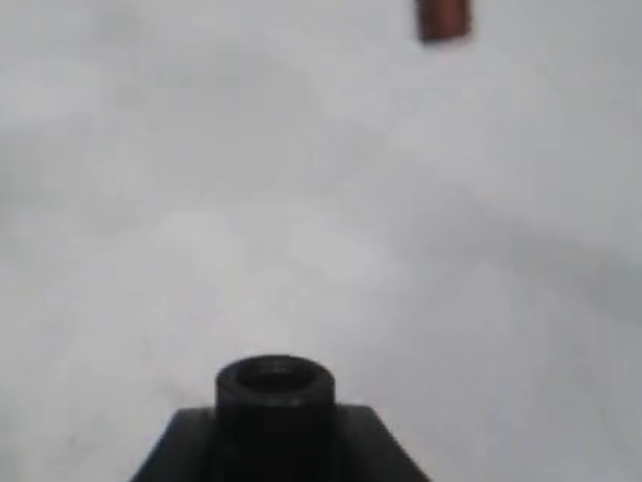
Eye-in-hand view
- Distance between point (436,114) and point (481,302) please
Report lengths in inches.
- 7.0in
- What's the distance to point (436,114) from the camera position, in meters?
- Estimated at 0.627m.
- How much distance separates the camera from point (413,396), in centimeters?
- It's about 44.3cm away.
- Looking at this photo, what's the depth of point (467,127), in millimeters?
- Estimated at 625mm.
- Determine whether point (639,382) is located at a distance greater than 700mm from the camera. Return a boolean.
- false
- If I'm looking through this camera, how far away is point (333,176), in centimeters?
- Approximately 56.2cm.
